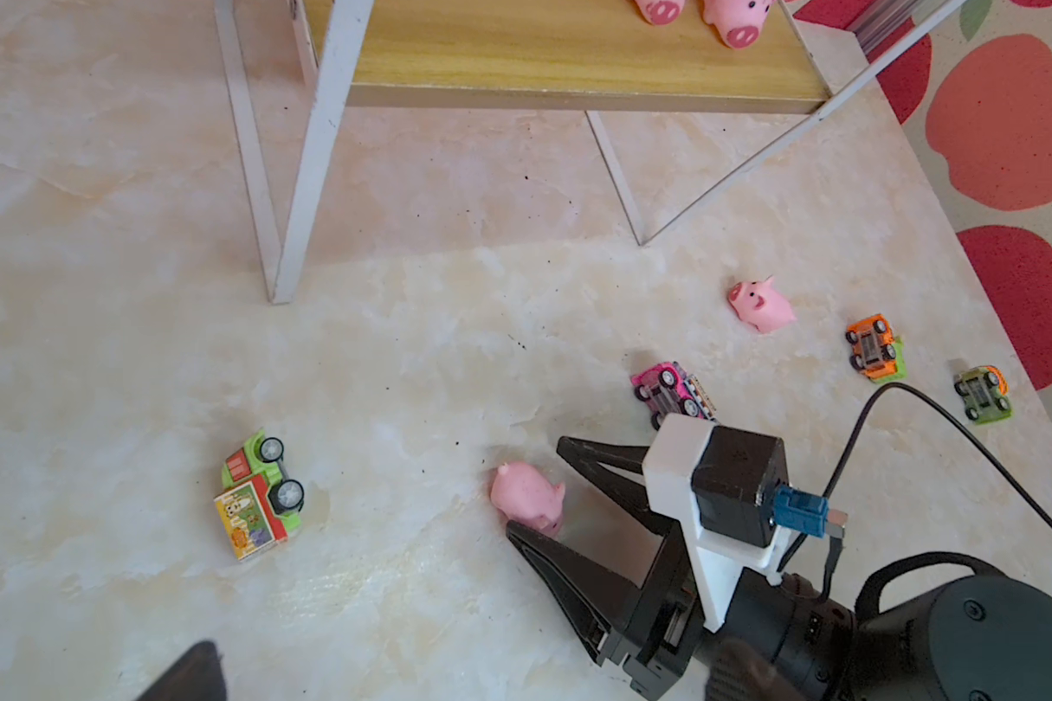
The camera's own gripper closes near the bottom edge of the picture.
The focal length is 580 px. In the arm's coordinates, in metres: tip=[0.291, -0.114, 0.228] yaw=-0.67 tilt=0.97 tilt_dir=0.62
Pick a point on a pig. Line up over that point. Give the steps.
Pig: at (522, 487)
Where the gripper would land: (304, 643)
Gap right in the image ≈ 0.110 m
Gap up in the image ≈ 0.073 m
Image right, in the arm's axes = (cos(yaw), sin(yaw)) = (cos(-0.67), sin(-0.67)) = (0.784, -0.621)
Image up, in the arm's axes = (-sin(yaw), cos(yaw)) = (0.621, 0.784)
Move = gap right × image right + gap up × image up = 0.110 × (0.784, -0.621) + 0.073 × (0.621, 0.784) = (0.132, -0.011) m
Target = tip + move = (0.291, -0.114) + (0.132, -0.011) = (0.423, -0.125) m
Length of the move = √(0.132² + (-0.011)²) = 0.132 m
Lined up already (within 0.02 m)? 0.132 ≥ 0.02, so no
